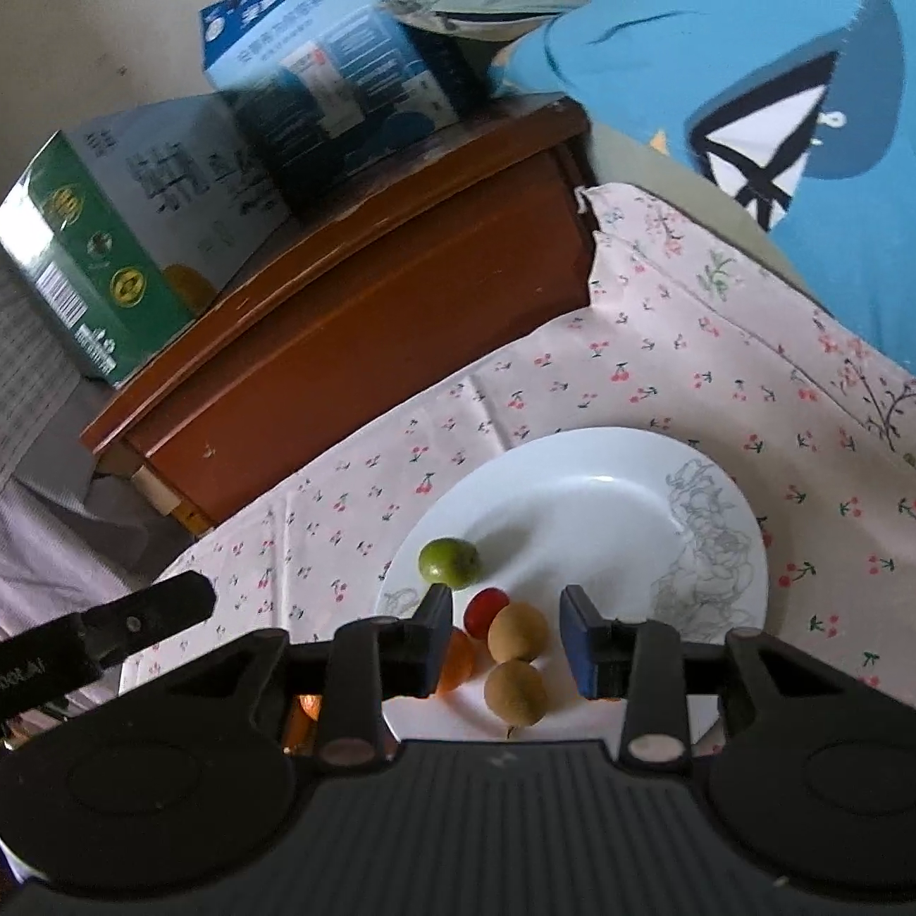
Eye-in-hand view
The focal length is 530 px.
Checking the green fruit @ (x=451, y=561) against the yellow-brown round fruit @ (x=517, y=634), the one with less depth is the yellow-brown round fruit.
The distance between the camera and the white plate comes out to 0.262 meters.
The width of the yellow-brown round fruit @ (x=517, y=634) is 0.027 meters.
